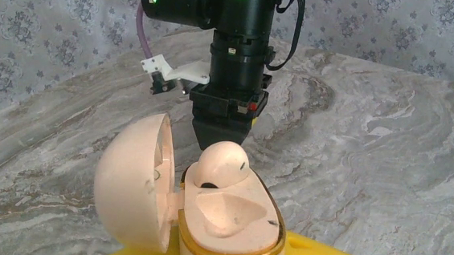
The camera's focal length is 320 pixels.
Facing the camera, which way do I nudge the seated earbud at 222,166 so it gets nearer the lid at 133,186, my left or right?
right

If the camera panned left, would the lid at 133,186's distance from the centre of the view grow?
no

